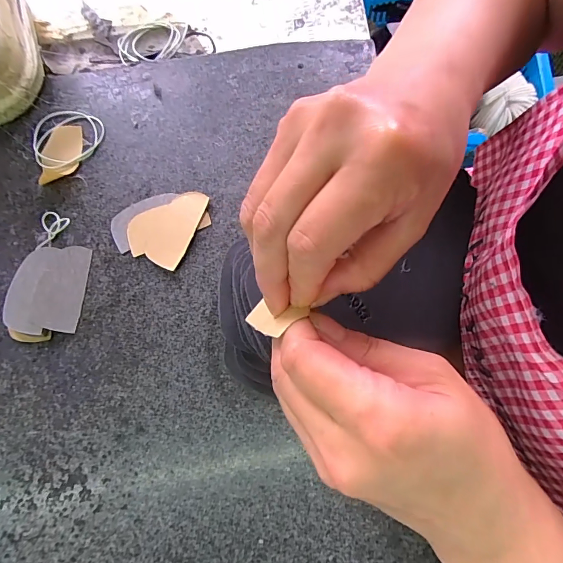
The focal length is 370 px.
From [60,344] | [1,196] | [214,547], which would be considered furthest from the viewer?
[1,196]

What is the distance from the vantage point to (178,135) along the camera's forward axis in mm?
337

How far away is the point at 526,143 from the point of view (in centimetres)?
21.6

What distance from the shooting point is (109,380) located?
0.289 meters

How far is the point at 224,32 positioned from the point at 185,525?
1.465 feet

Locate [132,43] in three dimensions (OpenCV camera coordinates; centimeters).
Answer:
(-15.4, -24.5, 38.2)

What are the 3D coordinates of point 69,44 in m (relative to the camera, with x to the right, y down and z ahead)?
(-0.222, -0.248, 0.388)

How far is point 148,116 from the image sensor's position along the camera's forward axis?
34.2cm

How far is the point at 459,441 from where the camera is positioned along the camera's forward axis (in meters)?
0.139

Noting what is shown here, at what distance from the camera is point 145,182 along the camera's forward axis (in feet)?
1.074

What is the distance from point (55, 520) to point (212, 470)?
0.391ft

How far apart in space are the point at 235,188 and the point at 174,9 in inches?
8.86

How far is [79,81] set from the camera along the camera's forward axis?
1.161 feet

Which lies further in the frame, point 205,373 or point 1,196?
point 1,196

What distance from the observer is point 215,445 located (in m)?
0.277

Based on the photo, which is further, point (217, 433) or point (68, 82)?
point (68, 82)

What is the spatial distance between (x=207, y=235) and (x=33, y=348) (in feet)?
0.543

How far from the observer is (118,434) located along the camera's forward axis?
0.920 feet

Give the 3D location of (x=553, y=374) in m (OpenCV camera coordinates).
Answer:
(0.116, 0.040, 0.158)

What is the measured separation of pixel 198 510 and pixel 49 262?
0.731ft

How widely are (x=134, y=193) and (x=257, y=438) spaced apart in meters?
0.229

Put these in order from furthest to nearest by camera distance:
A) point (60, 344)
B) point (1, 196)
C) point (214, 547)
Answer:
point (1, 196), point (60, 344), point (214, 547)

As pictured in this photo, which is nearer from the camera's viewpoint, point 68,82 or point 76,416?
point 76,416
